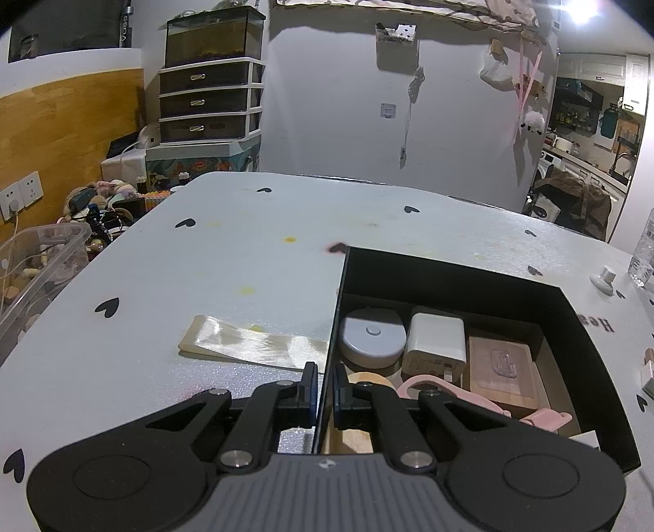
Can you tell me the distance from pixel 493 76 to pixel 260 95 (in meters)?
0.906

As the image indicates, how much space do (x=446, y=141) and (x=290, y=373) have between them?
3.771 feet

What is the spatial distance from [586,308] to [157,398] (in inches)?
20.63

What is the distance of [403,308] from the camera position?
0.255 meters

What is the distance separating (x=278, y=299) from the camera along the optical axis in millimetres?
285

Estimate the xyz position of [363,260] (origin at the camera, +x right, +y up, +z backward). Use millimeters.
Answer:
(30, 29, -237)

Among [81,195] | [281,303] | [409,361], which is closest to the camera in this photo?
[409,361]

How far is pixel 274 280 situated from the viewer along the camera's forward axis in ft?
1.012

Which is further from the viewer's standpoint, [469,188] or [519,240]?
[469,188]

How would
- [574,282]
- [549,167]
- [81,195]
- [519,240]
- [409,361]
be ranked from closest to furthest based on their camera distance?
1. [409,361]
2. [574,282]
3. [519,240]
4. [81,195]
5. [549,167]

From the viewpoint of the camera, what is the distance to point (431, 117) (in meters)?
0.966

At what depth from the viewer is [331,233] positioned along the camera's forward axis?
0.400 metres

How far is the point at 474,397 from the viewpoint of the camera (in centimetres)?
17.7

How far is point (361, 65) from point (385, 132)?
28.4 centimetres

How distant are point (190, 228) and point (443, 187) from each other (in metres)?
1.060

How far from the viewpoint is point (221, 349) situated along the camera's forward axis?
22.7 centimetres

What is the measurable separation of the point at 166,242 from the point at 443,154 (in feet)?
3.558

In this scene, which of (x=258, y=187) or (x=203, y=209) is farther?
(x=258, y=187)

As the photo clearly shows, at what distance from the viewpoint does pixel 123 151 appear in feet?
2.858

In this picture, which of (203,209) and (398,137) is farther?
(398,137)

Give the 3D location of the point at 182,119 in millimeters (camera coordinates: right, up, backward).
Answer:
(-490, 610, -829)

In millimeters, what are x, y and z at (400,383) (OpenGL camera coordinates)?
(57, -64, -219)

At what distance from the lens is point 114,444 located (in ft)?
0.185
